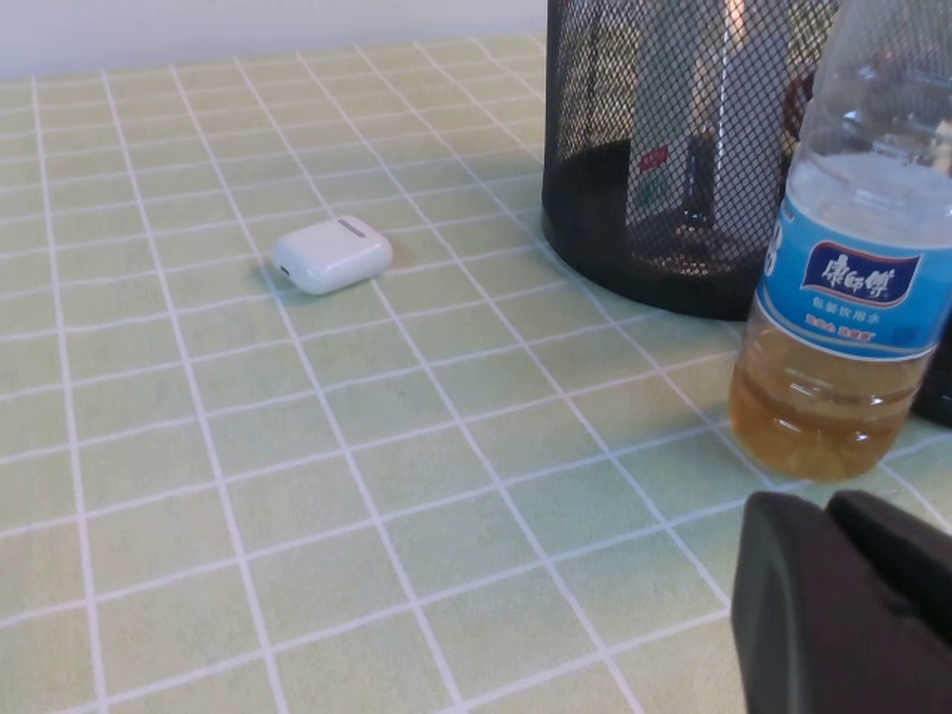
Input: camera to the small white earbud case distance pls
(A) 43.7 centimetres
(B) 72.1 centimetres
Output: (A) 43.7 centimetres
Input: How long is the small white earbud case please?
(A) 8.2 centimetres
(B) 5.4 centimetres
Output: (B) 5.4 centimetres
